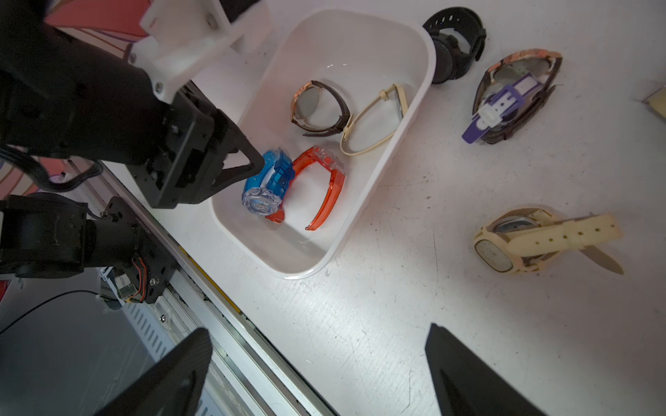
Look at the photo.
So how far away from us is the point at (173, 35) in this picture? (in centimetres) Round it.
Maybe 13cm.
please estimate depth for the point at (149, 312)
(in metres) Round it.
Roughly 0.34m.
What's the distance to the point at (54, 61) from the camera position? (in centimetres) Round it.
10cm or so.
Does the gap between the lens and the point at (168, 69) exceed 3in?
Yep
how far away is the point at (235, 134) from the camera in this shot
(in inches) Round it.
That's 7in.
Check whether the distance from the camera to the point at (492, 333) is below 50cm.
Yep
